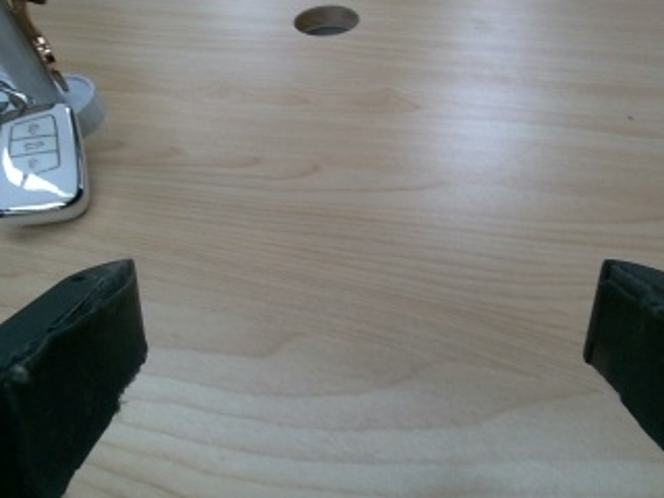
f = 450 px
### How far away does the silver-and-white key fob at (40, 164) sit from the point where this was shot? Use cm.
21.6

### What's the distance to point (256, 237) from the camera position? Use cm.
21.0

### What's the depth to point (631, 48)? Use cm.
29.3

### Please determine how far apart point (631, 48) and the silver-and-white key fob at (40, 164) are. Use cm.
35.6

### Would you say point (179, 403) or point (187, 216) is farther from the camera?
point (187, 216)

